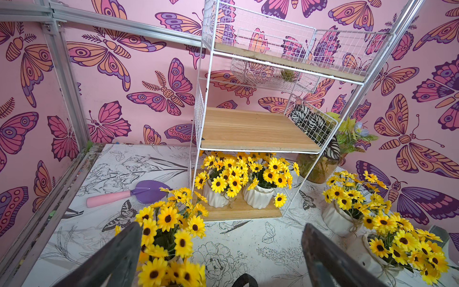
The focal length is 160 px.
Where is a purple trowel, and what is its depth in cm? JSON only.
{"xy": [147, 192], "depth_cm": 47.3}
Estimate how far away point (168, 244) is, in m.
0.280
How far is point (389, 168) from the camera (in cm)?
68.4
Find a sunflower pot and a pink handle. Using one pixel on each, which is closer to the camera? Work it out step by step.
Sunflower pot: pixel (338, 220), depth ≈ 49.1 cm
Pink handle: pixel (98, 200), depth ≈ 43.0 cm
Compare the depths: 43.0 < 49.1
Answer: pink handle
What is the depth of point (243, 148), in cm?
34.0
